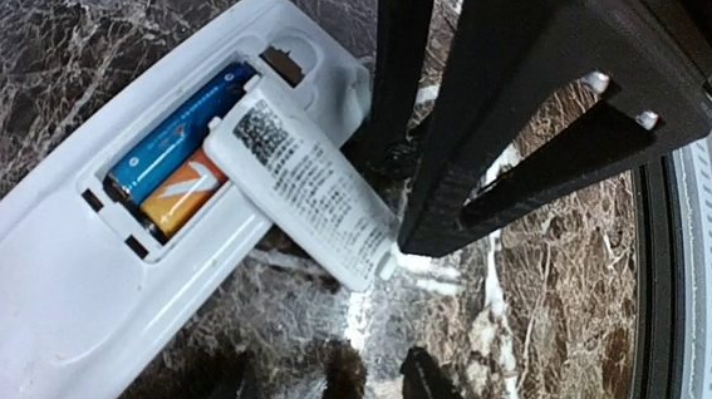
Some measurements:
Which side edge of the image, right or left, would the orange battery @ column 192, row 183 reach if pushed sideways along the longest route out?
right

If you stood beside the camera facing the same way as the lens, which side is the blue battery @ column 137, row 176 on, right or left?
left

